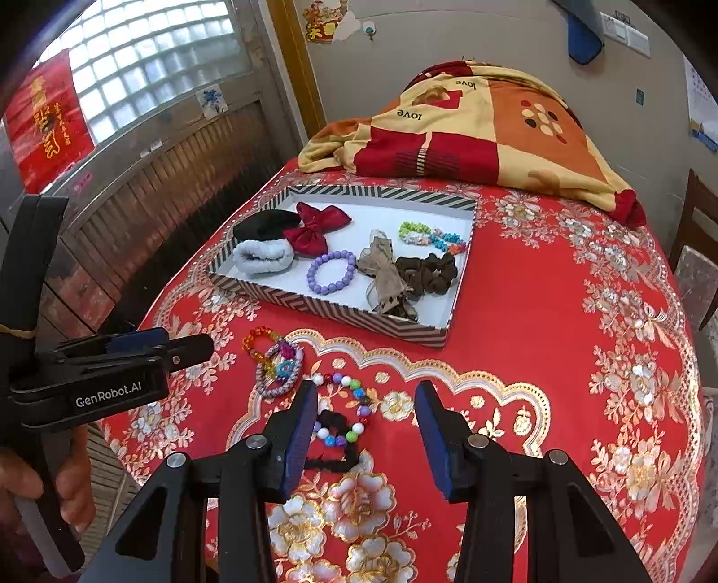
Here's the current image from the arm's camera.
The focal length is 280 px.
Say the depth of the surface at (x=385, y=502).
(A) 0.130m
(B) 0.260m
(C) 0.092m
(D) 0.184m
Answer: (D)
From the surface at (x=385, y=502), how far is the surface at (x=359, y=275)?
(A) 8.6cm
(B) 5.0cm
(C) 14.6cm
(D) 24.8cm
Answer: (D)
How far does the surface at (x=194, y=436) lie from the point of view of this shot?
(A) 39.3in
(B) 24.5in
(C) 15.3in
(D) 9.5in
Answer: (D)
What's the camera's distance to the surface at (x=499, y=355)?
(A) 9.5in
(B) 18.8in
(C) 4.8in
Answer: (A)
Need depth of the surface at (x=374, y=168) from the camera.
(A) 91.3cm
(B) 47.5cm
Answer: (B)
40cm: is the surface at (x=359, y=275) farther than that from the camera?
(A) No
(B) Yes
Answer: (A)
